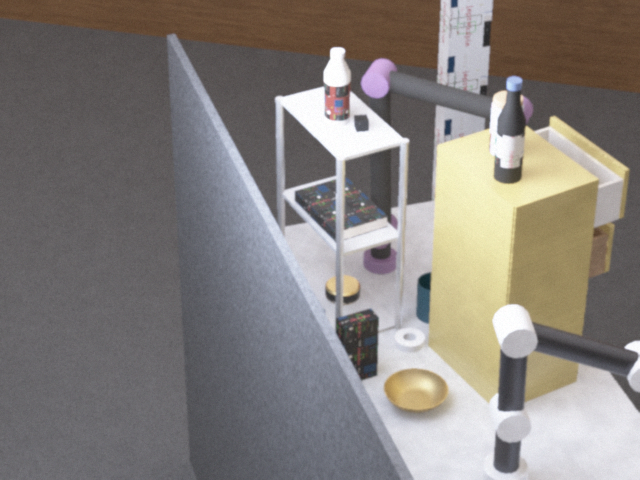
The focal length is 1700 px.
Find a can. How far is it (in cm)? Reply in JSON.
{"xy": [348, 292], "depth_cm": 407.9}
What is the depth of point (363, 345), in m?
3.815
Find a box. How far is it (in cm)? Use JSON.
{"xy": [360, 341], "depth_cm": 380.4}
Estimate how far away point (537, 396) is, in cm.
382.1
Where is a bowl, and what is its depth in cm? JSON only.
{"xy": [415, 390], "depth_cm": 383.6}
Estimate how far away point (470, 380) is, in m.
3.847
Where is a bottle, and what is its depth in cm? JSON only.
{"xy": [337, 90], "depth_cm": 374.1}
